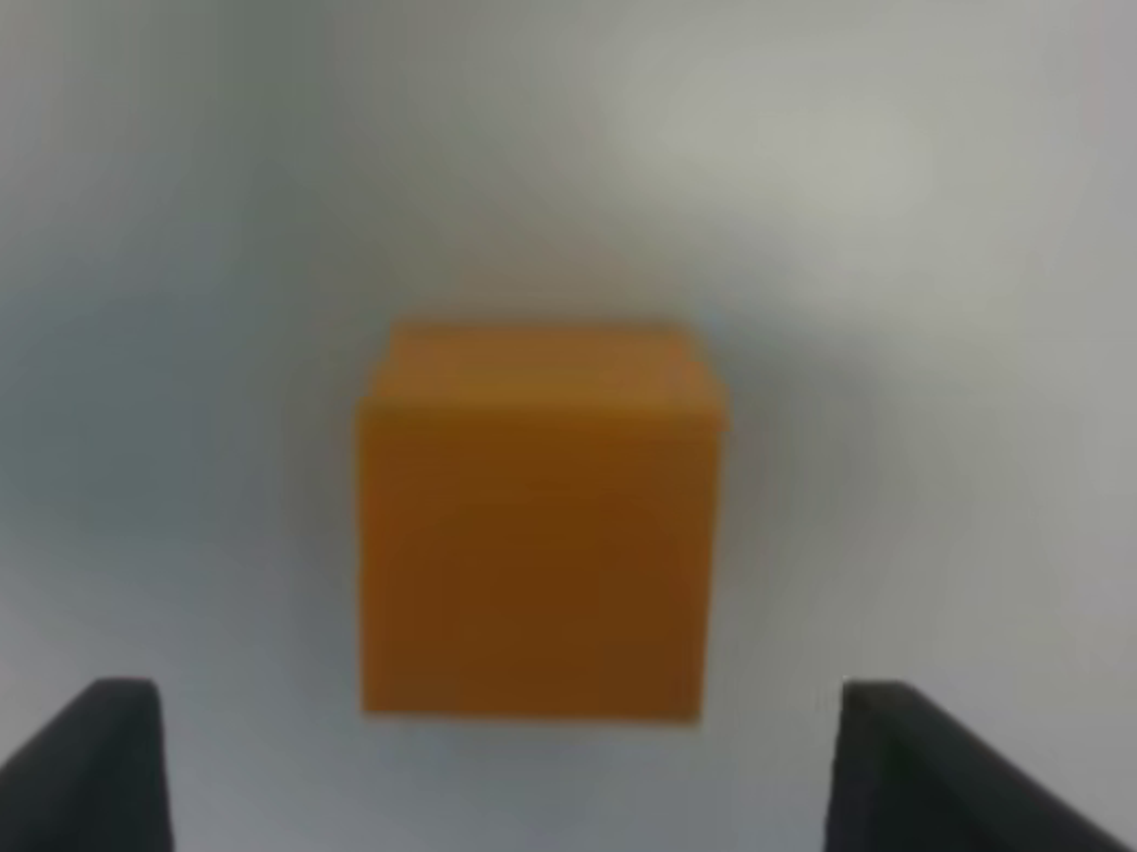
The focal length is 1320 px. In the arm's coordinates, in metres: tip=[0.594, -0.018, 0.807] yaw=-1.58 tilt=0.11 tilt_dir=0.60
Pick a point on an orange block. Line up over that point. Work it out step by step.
Orange block: at (539, 460)
Spot straight below the gripper: (512, 614)
Offset right in the picture ~ 0.003 m
Offset up in the picture ~ 0.018 m
Picture right, in the arm's axes = (cos(yaw), sin(yaw)) = (cos(-1.58), sin(-1.58)) = (-0.009, -1.000)
Picture up, in the arm's axes = (-sin(yaw), cos(yaw)) = (1.000, -0.009)
Move = offset right * picture right + offset up * picture up = 0.003 * (-0.009, -1.000) + 0.018 * (1.000, -0.009) = (0.018, -0.003) m
New position = tip + move = (0.594, -0.018) + (0.018, -0.003) = (0.612, -0.021) m
Length of the move = sqrt(0.018**2 + (-0.003)**2) = 0.018 m
Lined up before moving (within 0.02 m)? 0.018 < 0.02, so yes
